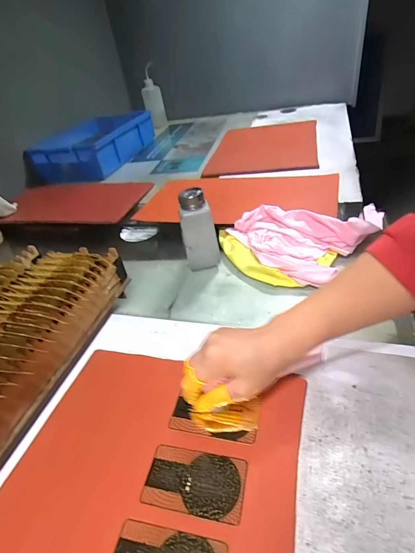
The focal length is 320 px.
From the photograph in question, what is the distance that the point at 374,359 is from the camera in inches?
13.94

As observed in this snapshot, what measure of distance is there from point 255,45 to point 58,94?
0.968 metres

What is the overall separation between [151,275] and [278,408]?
332mm

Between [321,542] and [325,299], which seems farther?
[325,299]

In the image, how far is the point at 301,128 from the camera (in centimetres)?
102.7

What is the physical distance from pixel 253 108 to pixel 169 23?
45.3 cm

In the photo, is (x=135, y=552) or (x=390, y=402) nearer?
(x=135, y=552)

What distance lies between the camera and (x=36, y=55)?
130.0 centimetres

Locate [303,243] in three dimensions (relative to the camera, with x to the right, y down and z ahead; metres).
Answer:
(0.159, -0.055, 0.530)

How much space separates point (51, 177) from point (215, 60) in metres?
0.670

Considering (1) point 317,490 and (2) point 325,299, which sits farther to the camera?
(2) point 325,299

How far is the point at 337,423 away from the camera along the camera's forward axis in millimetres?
305

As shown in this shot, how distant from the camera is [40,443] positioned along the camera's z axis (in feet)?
1.134

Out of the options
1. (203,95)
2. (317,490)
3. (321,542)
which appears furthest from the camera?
(203,95)

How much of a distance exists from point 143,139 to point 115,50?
0.542m

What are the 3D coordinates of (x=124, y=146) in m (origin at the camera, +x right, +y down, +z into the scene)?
(-0.254, -0.398, 0.985)

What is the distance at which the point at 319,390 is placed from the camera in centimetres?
33.5

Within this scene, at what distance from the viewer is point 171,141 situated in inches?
47.76

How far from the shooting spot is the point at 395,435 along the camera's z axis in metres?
0.290

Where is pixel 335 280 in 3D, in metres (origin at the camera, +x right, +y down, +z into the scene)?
(0.129, 0.004, 0.324)

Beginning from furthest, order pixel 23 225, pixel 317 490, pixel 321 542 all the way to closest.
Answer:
1. pixel 23 225
2. pixel 317 490
3. pixel 321 542

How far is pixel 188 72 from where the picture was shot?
1.254 metres

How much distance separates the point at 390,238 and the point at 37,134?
1.638 meters
